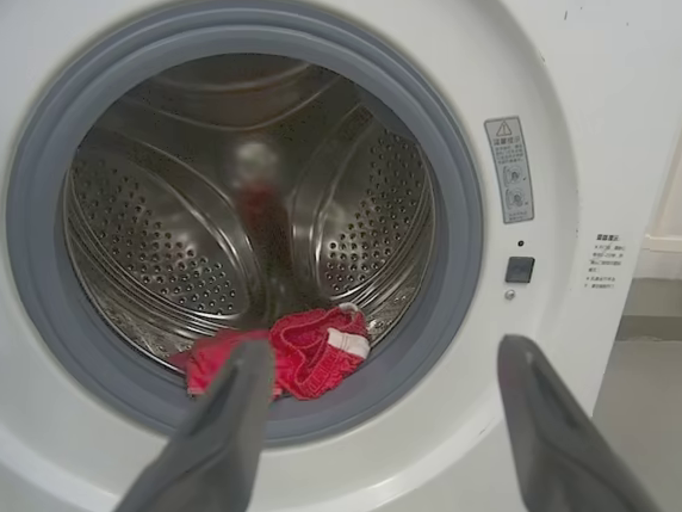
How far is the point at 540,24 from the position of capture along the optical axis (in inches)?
15.19

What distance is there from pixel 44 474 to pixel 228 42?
35.4cm

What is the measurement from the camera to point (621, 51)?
39.9 centimetres

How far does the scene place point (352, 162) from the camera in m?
0.77

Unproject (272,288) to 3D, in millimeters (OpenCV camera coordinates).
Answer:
(-93, 48, 824)

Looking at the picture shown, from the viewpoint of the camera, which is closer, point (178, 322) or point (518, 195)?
point (518, 195)

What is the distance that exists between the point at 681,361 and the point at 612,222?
1.14 m

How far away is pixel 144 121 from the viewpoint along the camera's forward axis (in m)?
0.74

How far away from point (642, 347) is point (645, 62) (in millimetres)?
1218

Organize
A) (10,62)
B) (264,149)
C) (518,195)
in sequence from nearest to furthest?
(10,62) < (518,195) < (264,149)

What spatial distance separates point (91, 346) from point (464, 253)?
291 mm

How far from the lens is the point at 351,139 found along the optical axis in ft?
2.48

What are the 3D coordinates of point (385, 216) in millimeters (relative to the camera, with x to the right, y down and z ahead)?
(64, -52, 802)

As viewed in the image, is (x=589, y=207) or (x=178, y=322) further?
(x=178, y=322)

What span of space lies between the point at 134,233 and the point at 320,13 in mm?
500

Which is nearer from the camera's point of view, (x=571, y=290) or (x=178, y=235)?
(x=571, y=290)

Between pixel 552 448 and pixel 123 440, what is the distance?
1.513 feet

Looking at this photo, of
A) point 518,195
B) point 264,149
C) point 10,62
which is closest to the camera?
point 10,62

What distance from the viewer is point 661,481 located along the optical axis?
0.93 m

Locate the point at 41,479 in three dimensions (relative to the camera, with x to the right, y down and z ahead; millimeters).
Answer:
(-233, 174, 452)

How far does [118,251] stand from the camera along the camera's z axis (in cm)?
80.1

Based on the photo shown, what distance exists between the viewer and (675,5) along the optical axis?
1.289 ft

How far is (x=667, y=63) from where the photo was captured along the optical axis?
0.41 meters
